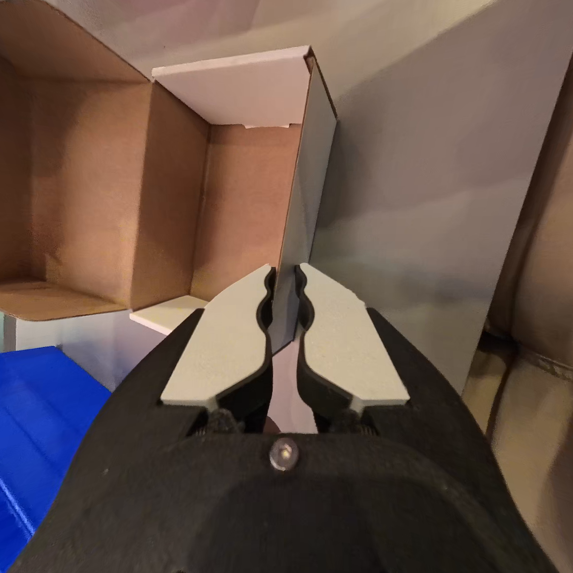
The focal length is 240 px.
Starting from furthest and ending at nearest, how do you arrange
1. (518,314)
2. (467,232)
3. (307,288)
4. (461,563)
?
1. (518,314)
2. (467,232)
3. (307,288)
4. (461,563)

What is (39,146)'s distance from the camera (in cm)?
16.6

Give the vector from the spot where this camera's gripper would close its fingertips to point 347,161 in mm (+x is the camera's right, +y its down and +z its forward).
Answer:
(38, -69, 10)

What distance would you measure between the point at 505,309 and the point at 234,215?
0.202m

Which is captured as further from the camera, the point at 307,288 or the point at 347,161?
the point at 347,161

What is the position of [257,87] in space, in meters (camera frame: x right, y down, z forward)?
(-0.016, -0.110, 0.133)

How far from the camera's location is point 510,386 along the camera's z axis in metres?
0.154

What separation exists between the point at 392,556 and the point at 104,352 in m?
0.339

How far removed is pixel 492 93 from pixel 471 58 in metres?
0.022

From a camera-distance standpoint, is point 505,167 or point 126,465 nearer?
point 126,465

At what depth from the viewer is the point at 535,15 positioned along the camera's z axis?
0.112 meters

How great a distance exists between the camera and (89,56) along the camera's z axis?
0.437 ft

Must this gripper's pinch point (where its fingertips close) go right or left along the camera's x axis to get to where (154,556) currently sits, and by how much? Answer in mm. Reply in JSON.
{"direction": "left", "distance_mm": 21}

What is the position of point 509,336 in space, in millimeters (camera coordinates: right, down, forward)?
(166, 37, 179)

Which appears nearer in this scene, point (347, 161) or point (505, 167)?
point (505, 167)

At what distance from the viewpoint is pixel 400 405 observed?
0.062 meters

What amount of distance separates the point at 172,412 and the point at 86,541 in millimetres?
24

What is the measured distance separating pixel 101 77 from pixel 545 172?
0.259 meters

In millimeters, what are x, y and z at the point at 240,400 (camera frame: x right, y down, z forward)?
(-13, 32, 67)

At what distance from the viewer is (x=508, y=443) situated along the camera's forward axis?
0.143 m

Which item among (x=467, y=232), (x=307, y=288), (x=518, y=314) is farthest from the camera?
(x=518, y=314)

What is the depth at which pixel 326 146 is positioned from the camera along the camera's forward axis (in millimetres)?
145

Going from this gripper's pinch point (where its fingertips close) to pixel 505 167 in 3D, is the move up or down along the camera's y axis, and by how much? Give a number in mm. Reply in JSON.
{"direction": "up", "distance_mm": 49}

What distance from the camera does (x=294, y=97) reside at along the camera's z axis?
133mm

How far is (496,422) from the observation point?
151 millimetres

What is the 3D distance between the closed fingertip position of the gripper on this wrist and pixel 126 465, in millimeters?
109

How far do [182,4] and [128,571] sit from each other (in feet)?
1.080
